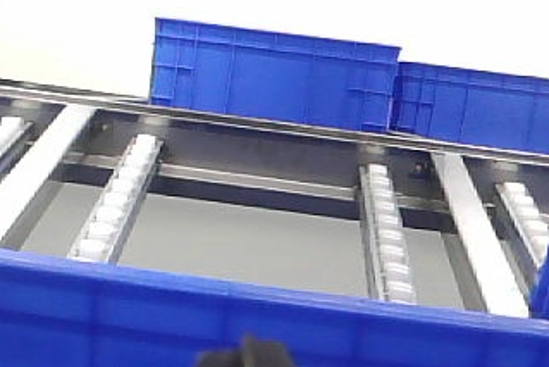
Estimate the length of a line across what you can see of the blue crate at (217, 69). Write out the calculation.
Real span: about 36.2 cm
Opposite edges: (154, 61), (389, 90)
Span in pixels = sqrt((389 - 154)^2 + (90 - 61)^2) = 237 px
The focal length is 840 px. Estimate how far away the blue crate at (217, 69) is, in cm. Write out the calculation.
Distance from the camera = focal length * real span / span in pixels = 840 * 36.2 / 237 = 128.3 cm
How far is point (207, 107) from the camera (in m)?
1.30
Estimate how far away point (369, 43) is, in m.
1.27
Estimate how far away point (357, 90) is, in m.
1.28
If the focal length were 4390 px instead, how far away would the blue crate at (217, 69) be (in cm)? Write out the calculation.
Distance from the camera = focal length * real span / span in pixels = 4390 * 36.2 / 237 = 670.5 cm
